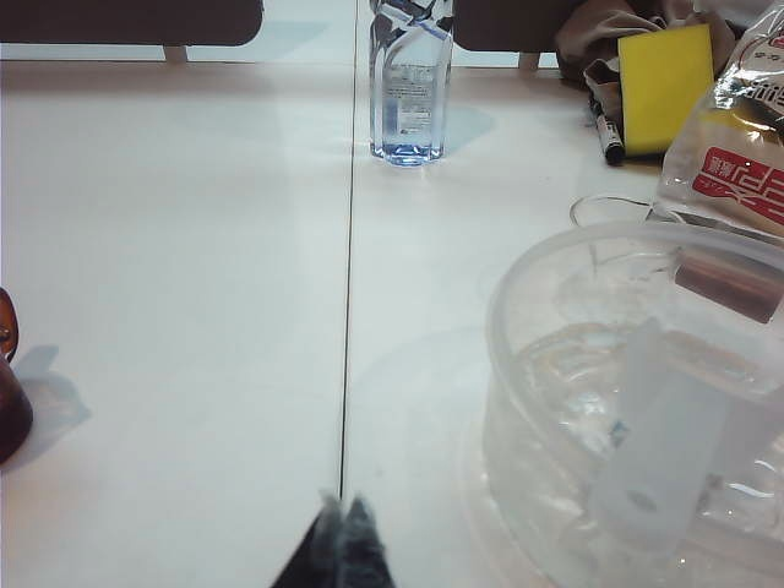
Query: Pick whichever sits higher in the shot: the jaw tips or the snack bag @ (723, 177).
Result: The snack bag @ (723, 177)
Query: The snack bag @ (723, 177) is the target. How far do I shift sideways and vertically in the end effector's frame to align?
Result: 8.0 in right and 1.5 in down
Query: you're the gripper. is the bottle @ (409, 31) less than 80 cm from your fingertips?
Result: Yes
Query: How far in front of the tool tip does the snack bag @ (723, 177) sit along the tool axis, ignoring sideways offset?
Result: ~10.8 in
